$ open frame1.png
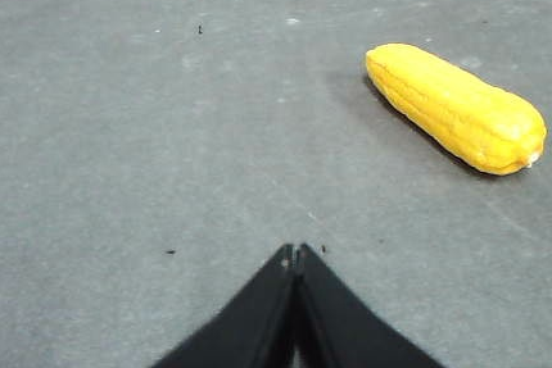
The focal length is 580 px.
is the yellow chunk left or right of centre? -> right
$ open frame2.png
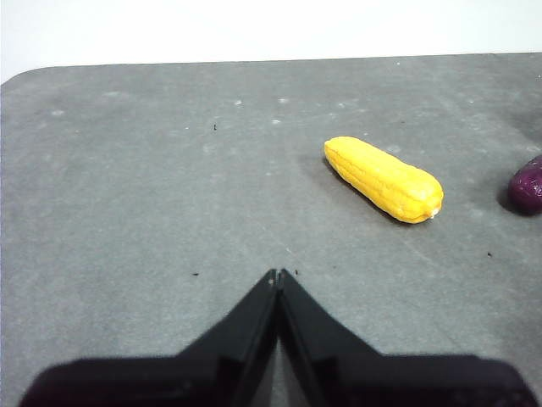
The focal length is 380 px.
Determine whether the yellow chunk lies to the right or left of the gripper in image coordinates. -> right
